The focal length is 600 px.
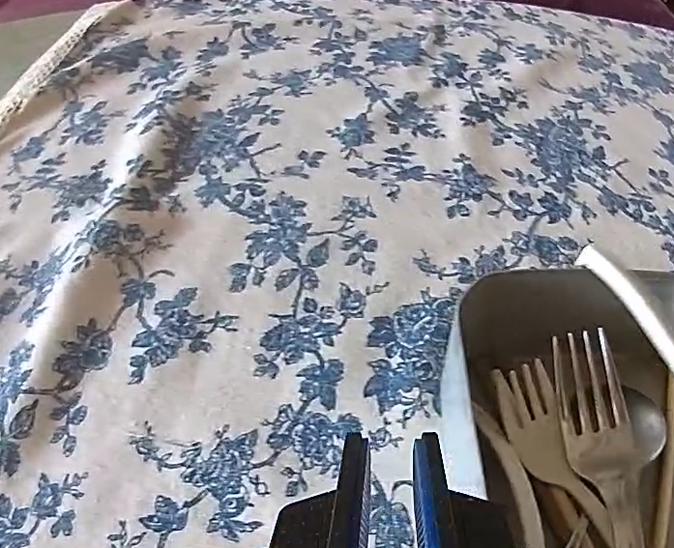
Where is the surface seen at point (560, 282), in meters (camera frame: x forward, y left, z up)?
(0.221, -0.087, -0.003)

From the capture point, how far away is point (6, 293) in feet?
0.930

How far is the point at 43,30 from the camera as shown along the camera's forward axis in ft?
1.785

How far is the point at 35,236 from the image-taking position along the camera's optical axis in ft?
1.033

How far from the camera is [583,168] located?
361 mm

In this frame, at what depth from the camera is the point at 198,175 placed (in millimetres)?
351

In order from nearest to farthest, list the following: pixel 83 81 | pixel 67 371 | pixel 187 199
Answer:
pixel 67 371, pixel 187 199, pixel 83 81

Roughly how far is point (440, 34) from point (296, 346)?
36.6cm

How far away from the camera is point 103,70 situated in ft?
1.490

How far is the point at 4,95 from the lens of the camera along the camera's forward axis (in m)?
0.445

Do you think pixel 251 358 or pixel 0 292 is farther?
pixel 0 292

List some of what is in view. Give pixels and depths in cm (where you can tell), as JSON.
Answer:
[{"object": "metal fork", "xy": [588, 391], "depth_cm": 21.0}, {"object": "white spoon", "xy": [656, 324]}, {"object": "white plastic fork", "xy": [525, 411], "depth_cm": 21.2}, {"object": "metal spoon", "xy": [646, 420], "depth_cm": 21.6}, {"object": "metal tray", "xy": [459, 362], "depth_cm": 18.9}, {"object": "chopstick", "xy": [667, 469], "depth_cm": 20.7}]

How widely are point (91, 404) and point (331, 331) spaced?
11.3cm

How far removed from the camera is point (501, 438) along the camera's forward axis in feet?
0.676

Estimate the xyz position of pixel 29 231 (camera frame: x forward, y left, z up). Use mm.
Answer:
(318, 182, 27)

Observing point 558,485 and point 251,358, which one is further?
point 251,358

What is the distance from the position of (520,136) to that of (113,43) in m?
0.370

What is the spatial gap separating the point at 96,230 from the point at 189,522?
16.9 centimetres
